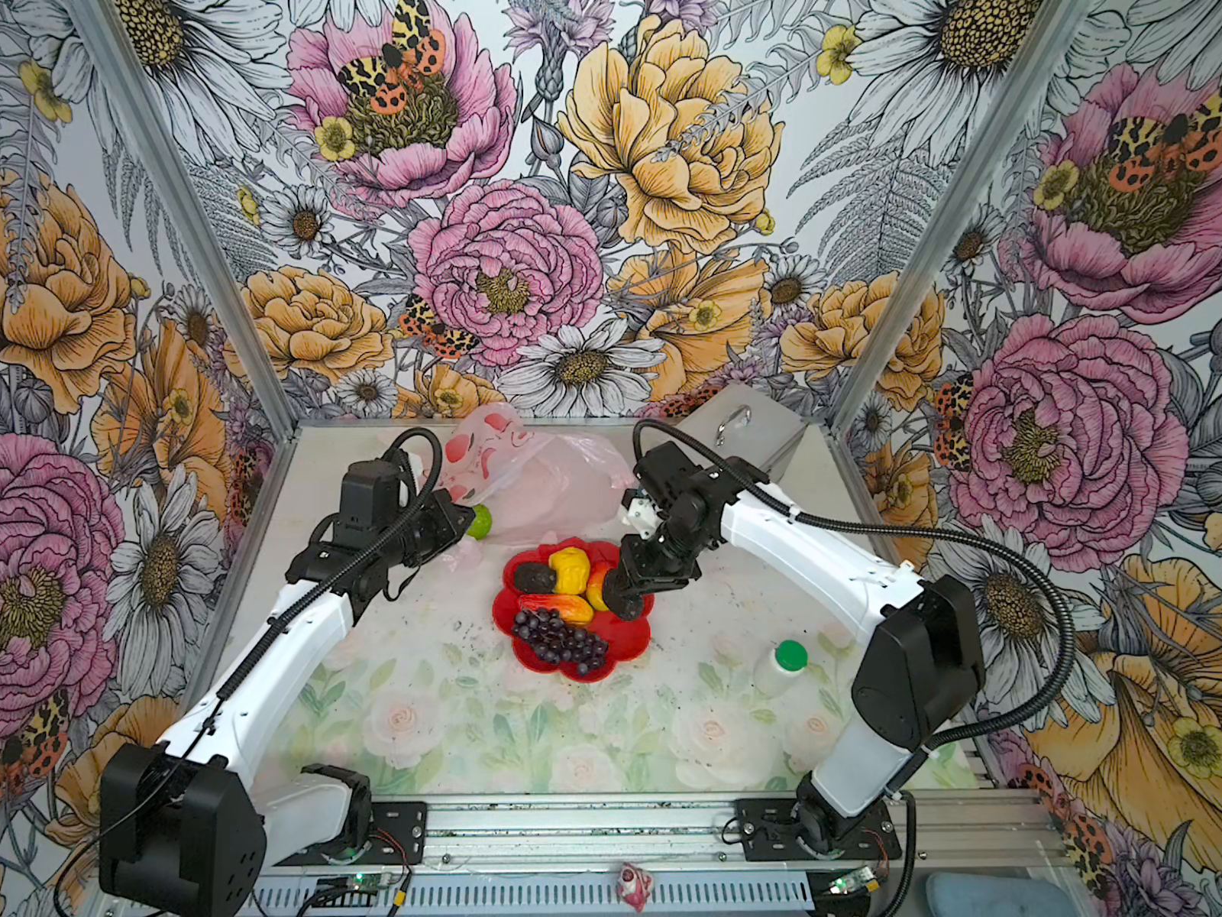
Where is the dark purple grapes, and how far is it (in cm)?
(552, 638), 87.6 cm
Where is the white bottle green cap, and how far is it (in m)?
(781, 666), 0.804 m
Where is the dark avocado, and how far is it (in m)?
(533, 578), 0.909 m
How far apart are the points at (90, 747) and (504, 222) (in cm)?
94.3
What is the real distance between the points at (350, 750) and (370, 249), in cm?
79.6
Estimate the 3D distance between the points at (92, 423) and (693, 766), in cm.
91.5
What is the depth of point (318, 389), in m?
1.232
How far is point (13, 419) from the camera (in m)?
0.626
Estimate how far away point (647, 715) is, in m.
0.851
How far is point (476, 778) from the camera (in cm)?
80.2
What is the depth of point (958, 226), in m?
0.929
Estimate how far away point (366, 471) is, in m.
0.629
